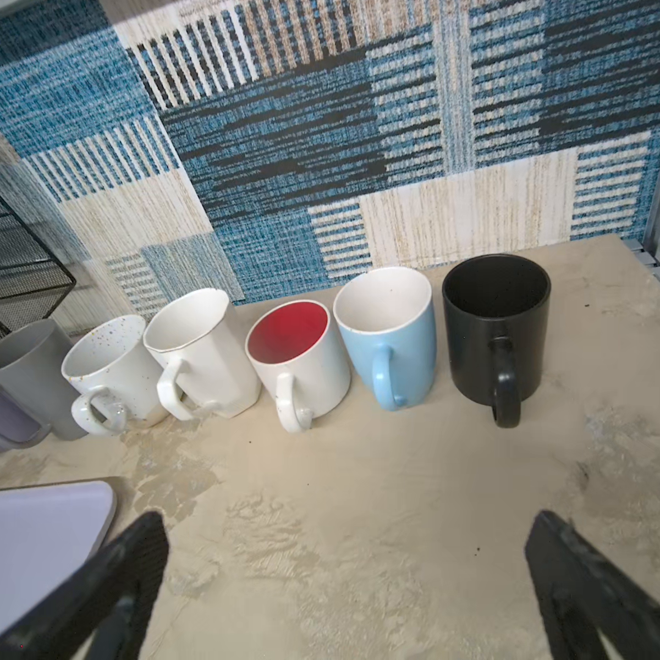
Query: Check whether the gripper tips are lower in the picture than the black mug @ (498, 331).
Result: Yes.
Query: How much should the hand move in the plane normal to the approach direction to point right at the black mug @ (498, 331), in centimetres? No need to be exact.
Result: Shift 11 cm to the right and 4 cm down.
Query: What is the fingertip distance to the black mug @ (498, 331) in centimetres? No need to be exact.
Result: I estimate 21 cm.
